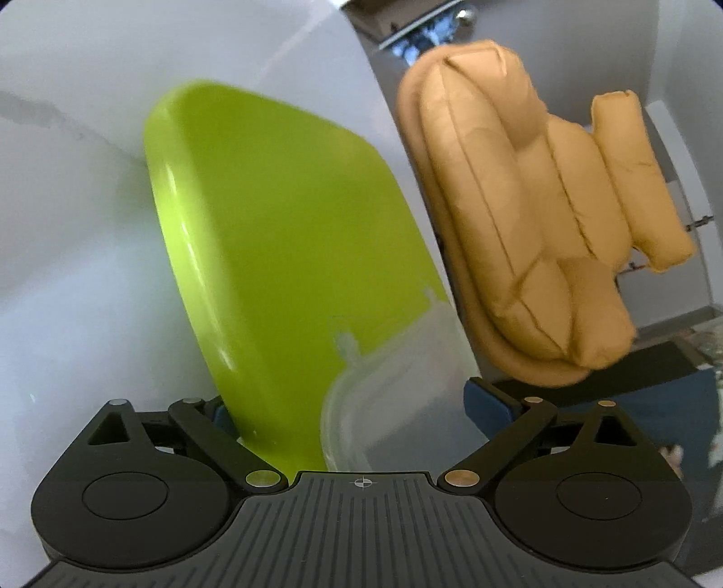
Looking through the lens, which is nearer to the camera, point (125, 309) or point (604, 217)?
point (125, 309)

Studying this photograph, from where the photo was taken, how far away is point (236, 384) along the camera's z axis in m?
0.105

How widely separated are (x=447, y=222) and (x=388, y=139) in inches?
10.64

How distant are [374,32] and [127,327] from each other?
2.099 metres

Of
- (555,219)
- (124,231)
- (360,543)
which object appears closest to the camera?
(360,543)

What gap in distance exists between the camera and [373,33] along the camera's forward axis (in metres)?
1.504

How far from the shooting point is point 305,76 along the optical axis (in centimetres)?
26.3

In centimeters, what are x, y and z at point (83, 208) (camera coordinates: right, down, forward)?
(-13.3, -4.3, 11.2)

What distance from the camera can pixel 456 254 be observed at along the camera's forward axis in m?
0.585

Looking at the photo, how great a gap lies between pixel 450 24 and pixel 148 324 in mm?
2375

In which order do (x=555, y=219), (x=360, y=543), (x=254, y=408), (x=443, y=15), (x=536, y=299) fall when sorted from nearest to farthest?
(x=360, y=543), (x=254, y=408), (x=536, y=299), (x=555, y=219), (x=443, y=15)

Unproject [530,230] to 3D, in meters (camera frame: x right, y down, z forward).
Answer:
(0.280, -0.119, 0.523)

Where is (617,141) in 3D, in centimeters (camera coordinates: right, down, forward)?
(83.2, -52.5, 79.6)

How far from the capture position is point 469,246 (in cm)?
54.3

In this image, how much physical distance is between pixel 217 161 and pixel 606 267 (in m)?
0.878

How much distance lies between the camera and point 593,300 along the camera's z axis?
1.854 ft

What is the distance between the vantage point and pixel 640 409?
0.634 m

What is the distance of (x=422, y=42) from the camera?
1.717 meters

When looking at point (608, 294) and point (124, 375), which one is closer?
point (124, 375)

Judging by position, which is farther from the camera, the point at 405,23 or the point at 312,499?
the point at 405,23

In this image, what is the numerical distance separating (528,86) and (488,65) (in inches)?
6.40

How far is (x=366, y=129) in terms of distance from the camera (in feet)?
1.047

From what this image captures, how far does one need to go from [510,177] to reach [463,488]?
0.572 metres
